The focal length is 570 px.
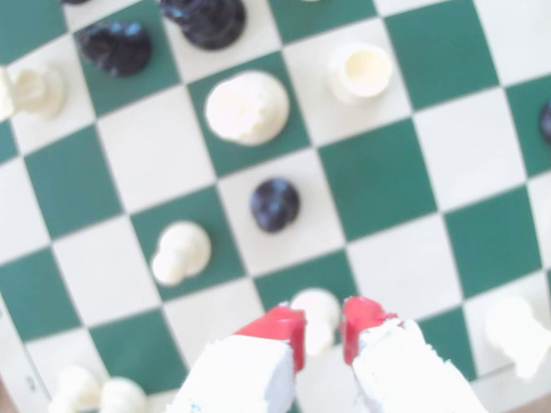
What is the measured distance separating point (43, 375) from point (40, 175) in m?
0.091

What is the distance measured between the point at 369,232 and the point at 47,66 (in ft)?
0.465

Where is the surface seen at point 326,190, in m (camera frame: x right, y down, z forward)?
(0.018, -0.006, 0.203)

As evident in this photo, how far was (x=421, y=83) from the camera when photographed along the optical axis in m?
0.194

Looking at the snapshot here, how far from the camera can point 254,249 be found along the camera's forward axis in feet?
0.682

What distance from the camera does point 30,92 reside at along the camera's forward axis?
0.595 feet

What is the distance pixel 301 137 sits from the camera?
7.88 inches

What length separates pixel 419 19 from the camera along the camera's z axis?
0.620 feet

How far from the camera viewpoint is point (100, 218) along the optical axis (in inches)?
8.27

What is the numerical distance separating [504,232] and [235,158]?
10.6 cm

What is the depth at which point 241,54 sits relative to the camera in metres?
0.196

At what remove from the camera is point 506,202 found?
0.199 metres

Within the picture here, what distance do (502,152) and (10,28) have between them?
20.5 cm

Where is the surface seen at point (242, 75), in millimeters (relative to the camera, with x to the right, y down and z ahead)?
(-12, -47, 197)

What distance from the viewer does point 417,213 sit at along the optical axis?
0.202m

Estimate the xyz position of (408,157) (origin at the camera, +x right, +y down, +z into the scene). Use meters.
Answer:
(0.048, -0.018, 0.199)

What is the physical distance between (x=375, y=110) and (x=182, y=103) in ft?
0.230

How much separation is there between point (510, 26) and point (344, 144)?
0.263 ft
